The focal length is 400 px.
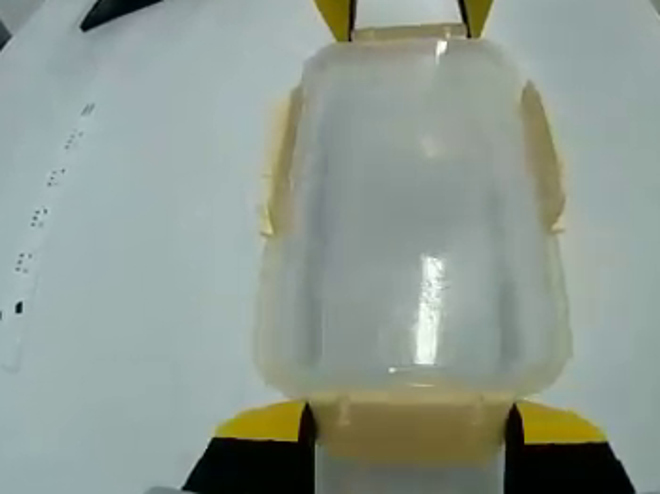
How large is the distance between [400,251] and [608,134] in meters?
0.176

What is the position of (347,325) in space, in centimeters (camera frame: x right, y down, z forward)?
(0.7, 3.6, 18.0)

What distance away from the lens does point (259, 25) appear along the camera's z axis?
33.8cm

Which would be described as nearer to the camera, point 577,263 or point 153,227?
point 577,263

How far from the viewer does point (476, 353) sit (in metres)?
0.165

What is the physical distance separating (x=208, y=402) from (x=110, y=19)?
534mm

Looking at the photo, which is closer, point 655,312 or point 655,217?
point 655,312

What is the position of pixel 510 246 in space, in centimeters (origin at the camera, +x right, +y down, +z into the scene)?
(8.7, 0.0, 18.0)

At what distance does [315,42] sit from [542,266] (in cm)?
25.6

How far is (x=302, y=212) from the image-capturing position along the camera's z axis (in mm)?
201

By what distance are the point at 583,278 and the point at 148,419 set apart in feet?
0.853

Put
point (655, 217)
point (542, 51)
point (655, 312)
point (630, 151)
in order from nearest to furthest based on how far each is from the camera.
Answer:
point (655, 312) < point (655, 217) < point (630, 151) < point (542, 51)

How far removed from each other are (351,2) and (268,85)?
0.442 feet

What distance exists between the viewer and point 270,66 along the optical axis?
11.96 inches

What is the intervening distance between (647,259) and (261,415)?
219 mm

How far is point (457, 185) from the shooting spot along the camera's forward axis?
19.5cm

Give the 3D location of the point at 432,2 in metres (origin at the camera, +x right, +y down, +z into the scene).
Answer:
(0.086, -0.227, 0.311)

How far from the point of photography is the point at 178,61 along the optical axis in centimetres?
34.0

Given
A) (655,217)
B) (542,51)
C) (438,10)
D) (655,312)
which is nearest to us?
(655,312)

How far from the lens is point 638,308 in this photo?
16.9cm

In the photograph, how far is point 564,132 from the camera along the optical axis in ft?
0.737

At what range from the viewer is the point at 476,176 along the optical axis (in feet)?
0.642

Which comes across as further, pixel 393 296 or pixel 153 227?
pixel 153 227
